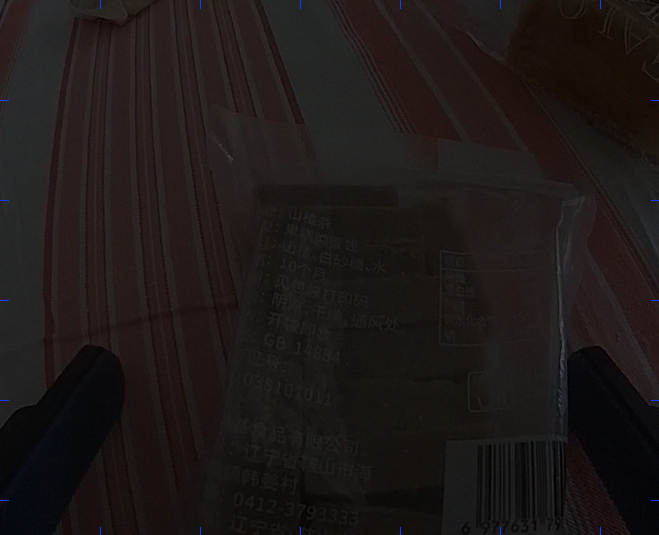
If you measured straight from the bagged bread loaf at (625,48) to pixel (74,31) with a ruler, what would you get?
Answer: approximately 0.211 m
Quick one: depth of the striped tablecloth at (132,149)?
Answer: approximately 0.150 m
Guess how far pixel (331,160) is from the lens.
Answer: approximately 0.145 m
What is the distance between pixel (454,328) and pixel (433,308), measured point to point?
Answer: approximately 0.006 m
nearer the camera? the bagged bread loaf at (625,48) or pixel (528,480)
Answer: pixel (528,480)
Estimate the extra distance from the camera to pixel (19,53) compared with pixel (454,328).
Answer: approximately 0.081 m
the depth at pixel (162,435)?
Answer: approximately 0.108 m
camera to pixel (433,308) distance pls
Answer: approximately 0.102 m
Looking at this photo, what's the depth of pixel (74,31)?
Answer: approximately 0.186 m
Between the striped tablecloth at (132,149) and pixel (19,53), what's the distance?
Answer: approximately 0.096 m
